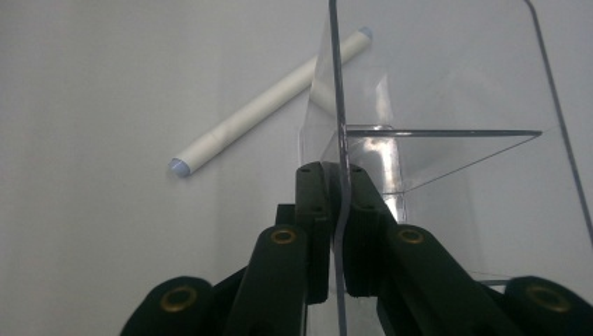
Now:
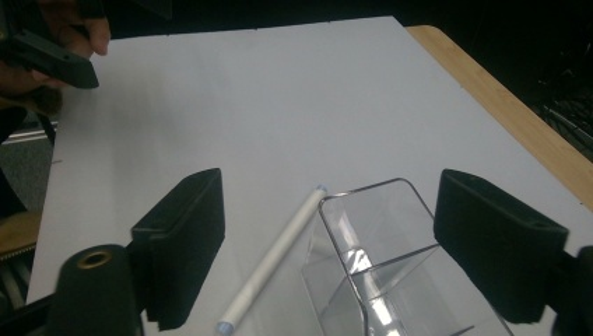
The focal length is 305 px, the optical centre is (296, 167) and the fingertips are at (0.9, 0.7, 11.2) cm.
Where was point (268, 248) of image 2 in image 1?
[265, 91]
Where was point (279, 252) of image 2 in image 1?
[276, 98]
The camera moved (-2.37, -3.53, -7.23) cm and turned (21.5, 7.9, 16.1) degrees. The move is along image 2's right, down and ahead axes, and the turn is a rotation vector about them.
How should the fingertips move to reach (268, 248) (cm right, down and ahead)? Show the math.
Same point in image 1: (265, 91)
Lens distortion: small
Corrected for the turn = (265, 91) rotated by (-21.5, -7.9, -16.1) degrees = (218, 223)
Shift in x = 218 − 268 = -50 px
Pixels from centre = 218 − 296 = -78 px
Depth = (focal length × move right − pixels from centre × move ahead) / shift = (305 × (-2.37) − (-78) × (-7.23)) / (-50) = (-722.85 − 563.94) / (-50) = -1286.79 / (-50) = 25.7 cm
Right of the camera = (x − centre x) × depth / focal length = (268 − 296) × 25.7 / 305 = -2.4 cm
Down from the camera = (y − centre y) × depth / focal length = (248 − 167) × 25.7 / 305 = 6.8 cm
From the fingertips = (right, down, depth) − fingertips = (-2.4, 6.8, 25.7) − (0.9, 0.7, 11.2) = (-3.3, 6.1, 14.5) cm
Between the fingers? no
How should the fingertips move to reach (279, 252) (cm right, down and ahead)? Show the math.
Same point in image 1: (276, 98)
Lens distortion: small
Corrected for the turn = (276, 98) rotated by (-21.5, -7.9, -16.1) degrees = (231, 227)
Shift in x = 231 − 279 = -48 px
Pixels from centre = 231 − 296 = -65 px
Depth = (focal length × move right − pixels from centre × move ahead) / shift = (305 × (-2.37) − (-65) × (-7.23)) / (-48) = (-722.85 − 469.95) / (-48) = -1192.8 / (-48) = 24.8 cm
Right of the camera = (x − centre x) × depth / focal length = (279 − 296) × 24.8 / 305 = -1.4 cm
Down from the camera = (y − centre y) × depth / focal length = (252 − 167) × 24.8 / 305 = 6.9 cm
From the fingertips = (right, down, depth) − fingertips = (-1.4, 6.9, 24.8) − (0.9, 0.7, 11.2) = (-2.3, 6.2, 13.6) cm
Between the fingers? no
